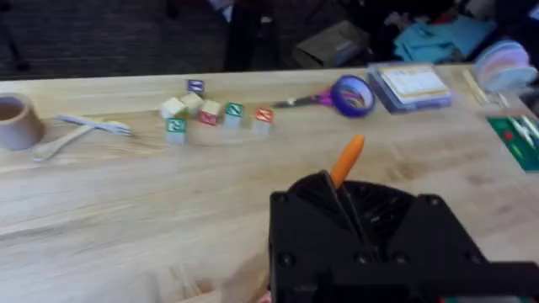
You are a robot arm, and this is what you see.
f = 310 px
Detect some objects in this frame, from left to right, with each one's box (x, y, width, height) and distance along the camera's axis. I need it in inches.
- plastic fork: [56, 114, 76, 22], 19.4 in
- wooden alphabet block: [160, 98, 27, 21], 20.3 in
- wooden alphabet block: [165, 118, 22, 27], 19.4 in
- green card: [166, 118, 20, 15], 19.5 in
- wooden alphabet block: [179, 93, 26, 24], 20.9 in
- wooden alphabet block: [187, 80, 18, 15], 21.7 in
- wooden alphabet block: [199, 100, 22, 25], 20.8 in
- wooden alphabet block: [224, 103, 20, 25], 21.3 in
- green card: [226, 103, 17, 14], 21.3 in
- wooden alphabet block: [252, 108, 22, 27], 21.7 in
- purple scissors: [273, 91, 60, 17], 25.2 in
- cardboard box: [292, 20, 77, 48], 82.5 in
- purple tape roll: [329, 75, 46, 43], 25.8 in
- pastel round disc: [473, 40, 53, 34], 30.6 in
- pastel round disc: [476, 49, 53, 32], 28.3 in
- pastel round disc: [479, 66, 58, 26], 30.1 in
- green card: [487, 117, 52, 56], 28.4 in

